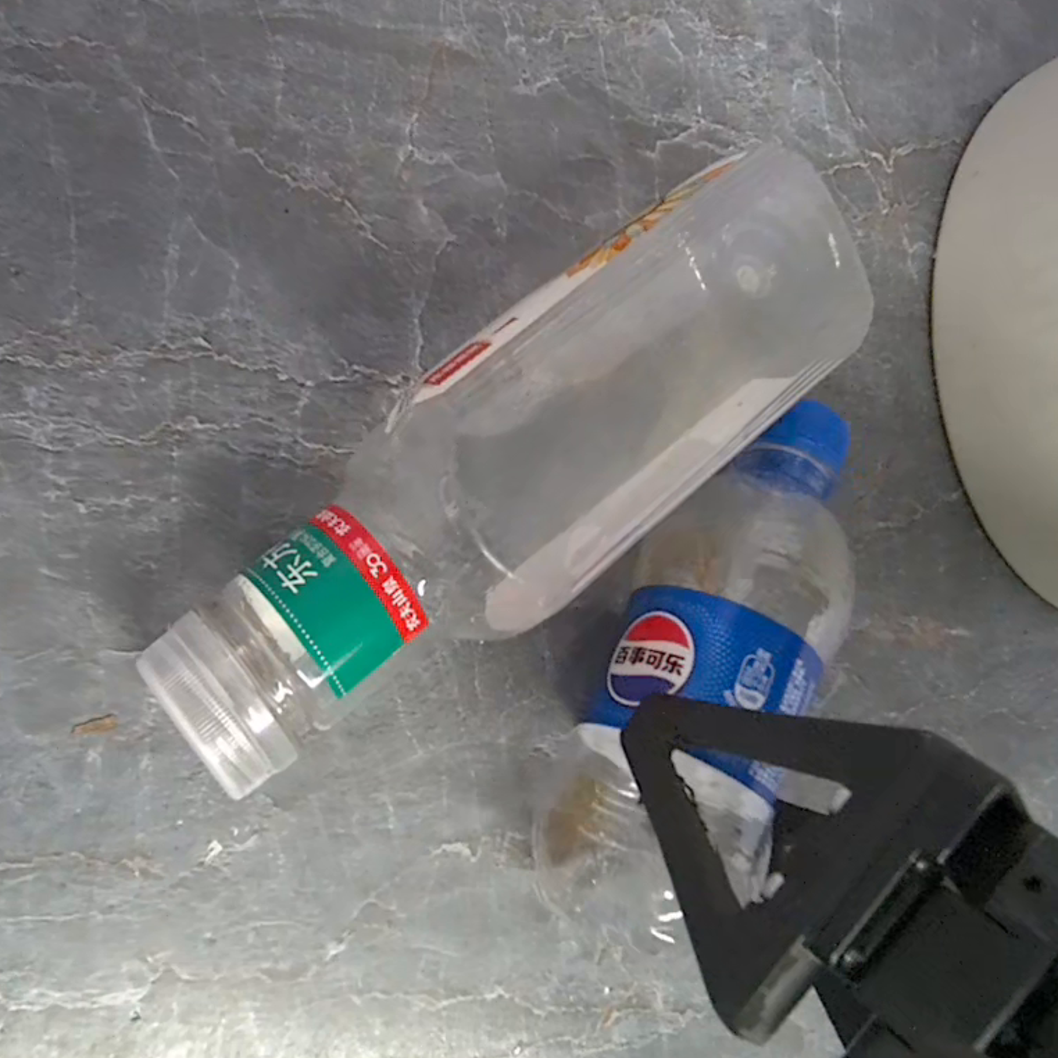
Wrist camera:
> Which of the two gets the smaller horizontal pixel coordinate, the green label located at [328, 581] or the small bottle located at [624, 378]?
the green label
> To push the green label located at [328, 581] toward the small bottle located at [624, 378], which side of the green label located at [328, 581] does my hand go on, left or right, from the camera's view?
left
